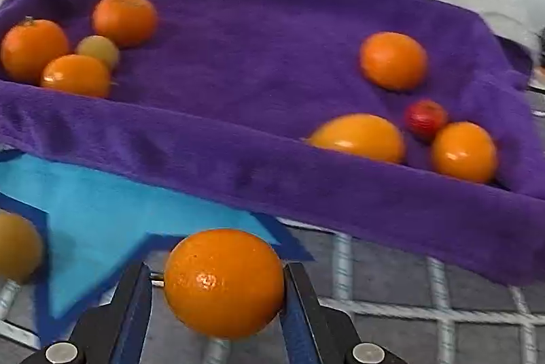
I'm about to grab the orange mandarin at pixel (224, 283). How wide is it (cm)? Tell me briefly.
About 3.2 cm.
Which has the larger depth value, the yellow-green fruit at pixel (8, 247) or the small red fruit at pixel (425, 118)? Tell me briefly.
Looks like the small red fruit.
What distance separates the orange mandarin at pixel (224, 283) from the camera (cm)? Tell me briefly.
Approximately 10.2 cm.
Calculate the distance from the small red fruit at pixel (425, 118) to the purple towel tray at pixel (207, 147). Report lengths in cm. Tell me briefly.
My estimate is 11.9 cm.
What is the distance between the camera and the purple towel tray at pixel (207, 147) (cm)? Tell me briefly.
Around 16.6 cm.
